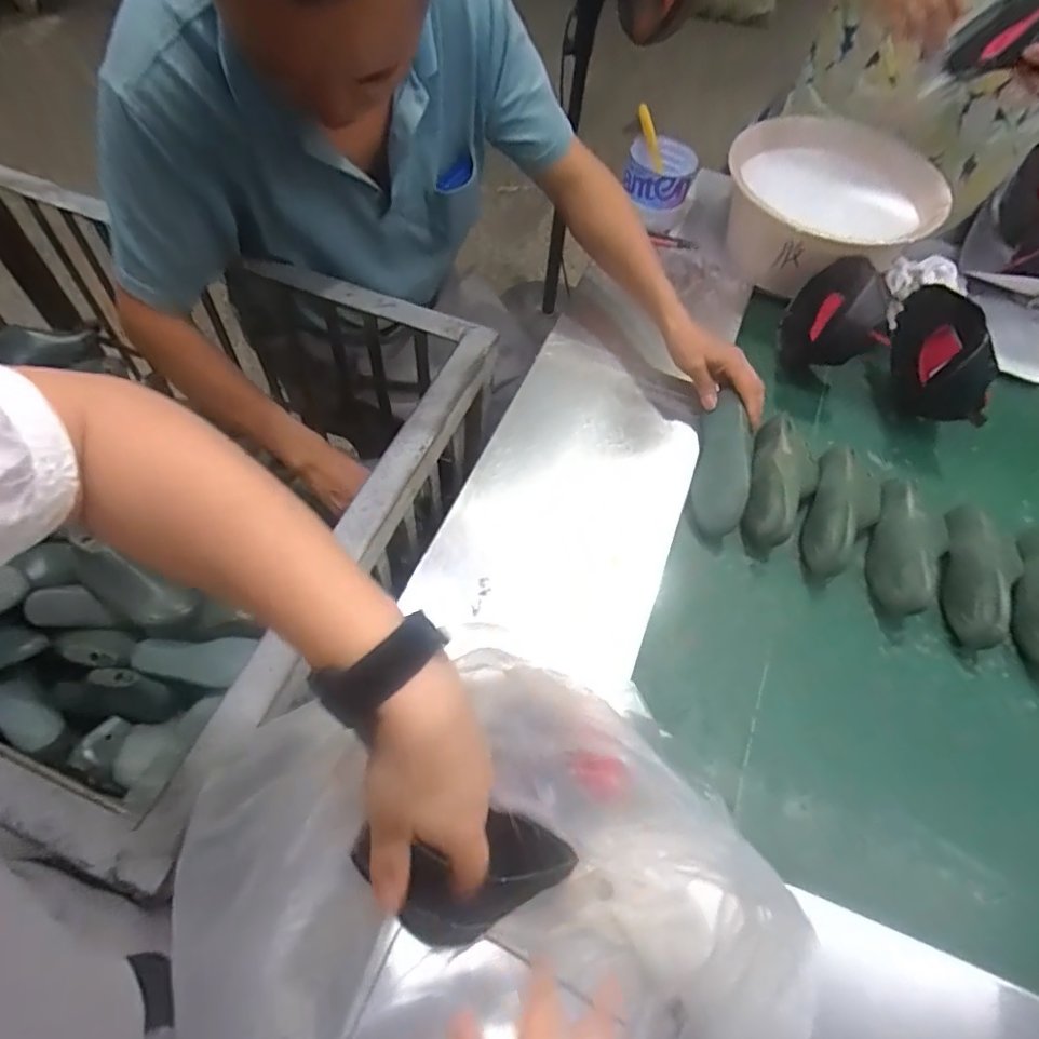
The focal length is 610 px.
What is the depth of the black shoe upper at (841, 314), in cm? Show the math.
Edge pixels: (839, 258), (839, 365)
Actual span ≈ 14.3 cm
Span in pixels = 365 - 258 = 107 px
Depth = focal length * actual span / span in pixels = 610 * 14.3 / 107 = 81.5 cm
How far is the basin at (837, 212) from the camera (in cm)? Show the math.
Edge pixels: (730, 205), (952, 205)
Actual span ≈ 33.2 cm
Span in pixels = 952 - 730 = 222 px
Depth = focal length * actual span / span in pixels = 610 * 33.2 / 222 = 91.2 cm
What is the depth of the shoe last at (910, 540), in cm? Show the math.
Edge pixels: (911, 484), (884, 614)
Actual span ≈ 15.1 cm
Span in pixels = sqrt((911 - 884)^2 + (614 - 484)^2) = 133 px
Depth = focal length * actual span / span in pixels = 610 * 15.1 / 133 = 69.3 cm
